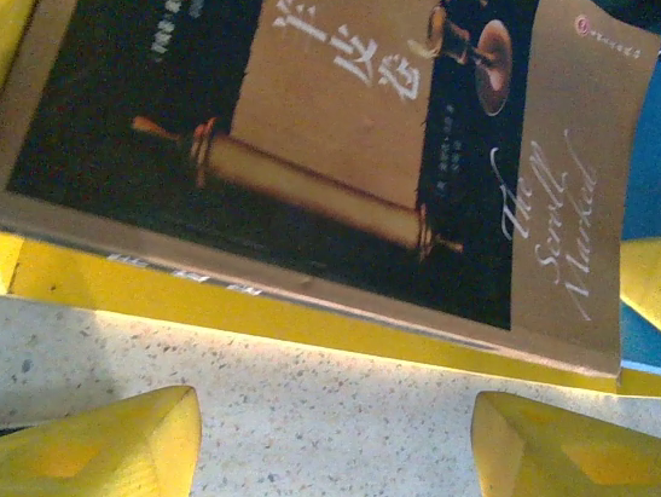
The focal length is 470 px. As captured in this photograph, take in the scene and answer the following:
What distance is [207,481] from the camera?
24.1 cm

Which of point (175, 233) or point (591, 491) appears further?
point (175, 233)

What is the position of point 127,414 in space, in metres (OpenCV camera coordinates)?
(-0.034, 0.028, 0.078)

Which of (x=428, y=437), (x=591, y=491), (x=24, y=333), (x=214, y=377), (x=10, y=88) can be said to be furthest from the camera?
(x=428, y=437)

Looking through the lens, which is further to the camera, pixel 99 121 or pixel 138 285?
pixel 138 285

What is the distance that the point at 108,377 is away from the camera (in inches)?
8.92

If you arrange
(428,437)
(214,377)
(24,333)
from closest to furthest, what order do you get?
(24,333) < (214,377) < (428,437)

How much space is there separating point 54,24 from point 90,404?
185 millimetres

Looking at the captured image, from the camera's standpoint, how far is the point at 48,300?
0.210 m

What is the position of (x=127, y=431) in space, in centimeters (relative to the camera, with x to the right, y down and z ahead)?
(-3.1, 2.8, 7.1)

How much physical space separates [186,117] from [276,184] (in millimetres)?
25

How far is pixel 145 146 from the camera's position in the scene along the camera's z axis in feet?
0.324

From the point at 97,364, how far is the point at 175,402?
0.170m

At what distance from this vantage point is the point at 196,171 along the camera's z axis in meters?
0.104

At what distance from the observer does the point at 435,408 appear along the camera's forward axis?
32.8 centimetres

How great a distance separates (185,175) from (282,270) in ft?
0.102

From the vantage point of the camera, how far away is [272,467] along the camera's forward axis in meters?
0.260

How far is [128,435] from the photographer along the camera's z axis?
0.230 feet

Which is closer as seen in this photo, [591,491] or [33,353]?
[591,491]

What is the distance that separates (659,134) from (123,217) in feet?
0.972

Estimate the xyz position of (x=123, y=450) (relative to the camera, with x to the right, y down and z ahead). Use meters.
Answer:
(-0.029, 0.028, 0.066)

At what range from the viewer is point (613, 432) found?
72 mm

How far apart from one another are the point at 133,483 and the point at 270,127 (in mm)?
80
